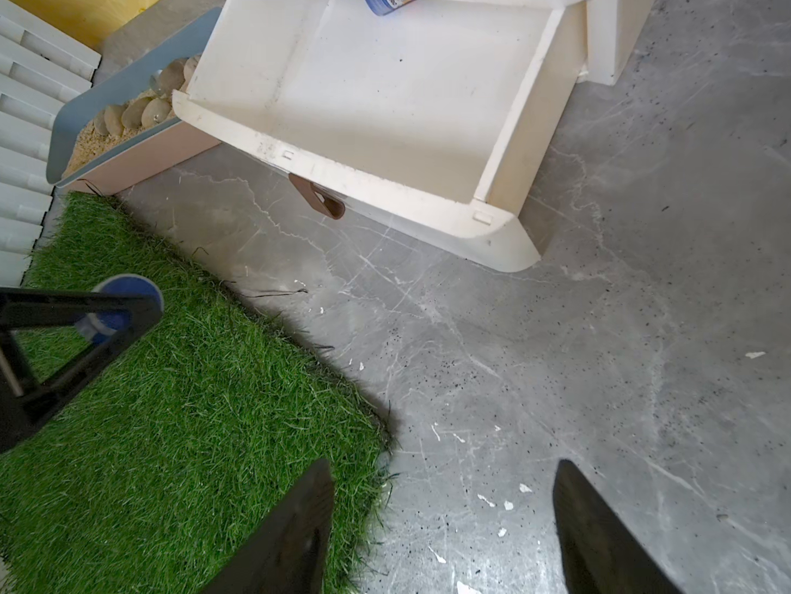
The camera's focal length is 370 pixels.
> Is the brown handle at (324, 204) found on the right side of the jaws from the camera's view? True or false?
False
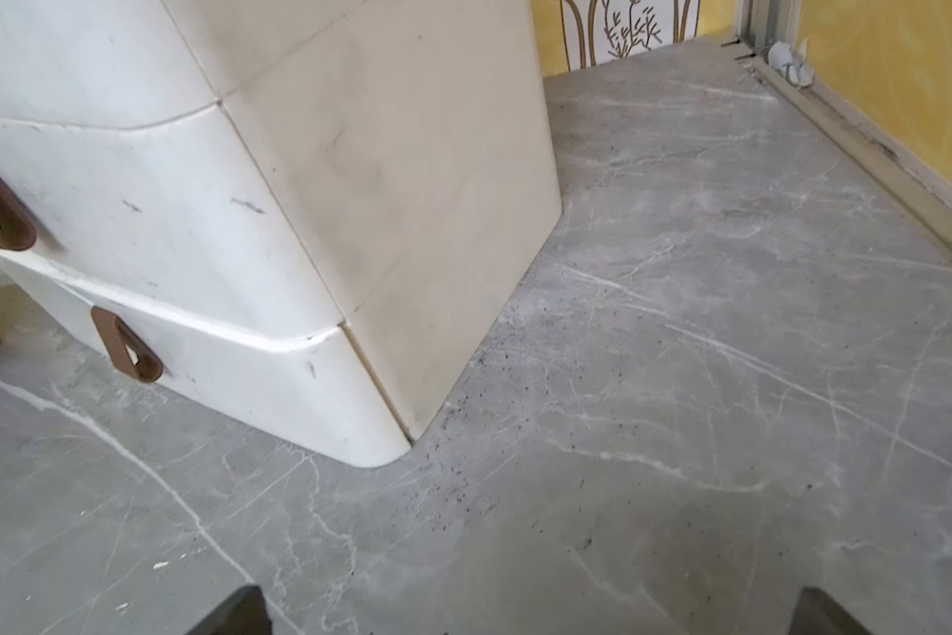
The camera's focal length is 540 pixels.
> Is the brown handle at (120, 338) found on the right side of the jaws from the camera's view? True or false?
False
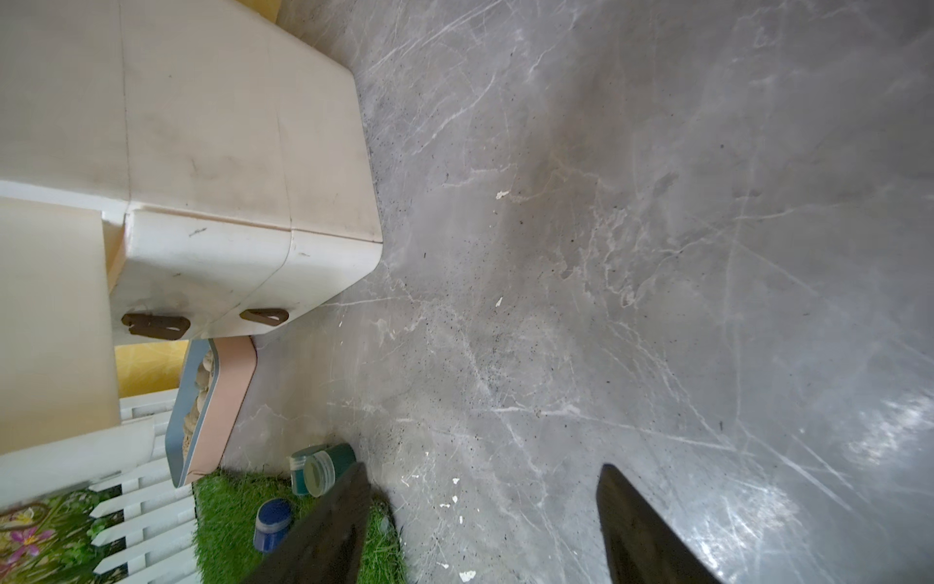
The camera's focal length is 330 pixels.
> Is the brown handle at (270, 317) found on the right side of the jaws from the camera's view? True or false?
False
